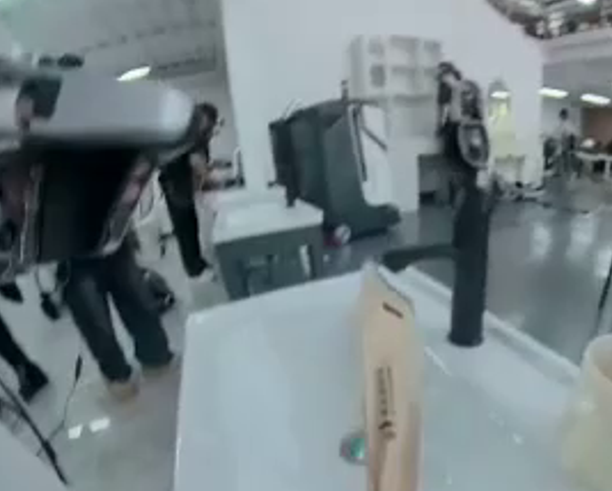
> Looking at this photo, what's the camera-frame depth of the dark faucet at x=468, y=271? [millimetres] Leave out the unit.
343
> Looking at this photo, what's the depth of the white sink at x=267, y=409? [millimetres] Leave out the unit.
341
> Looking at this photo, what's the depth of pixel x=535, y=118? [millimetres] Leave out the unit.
4274
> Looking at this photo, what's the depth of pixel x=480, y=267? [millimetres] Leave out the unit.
340
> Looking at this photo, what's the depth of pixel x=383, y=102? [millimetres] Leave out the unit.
3766
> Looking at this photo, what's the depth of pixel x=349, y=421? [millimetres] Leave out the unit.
305
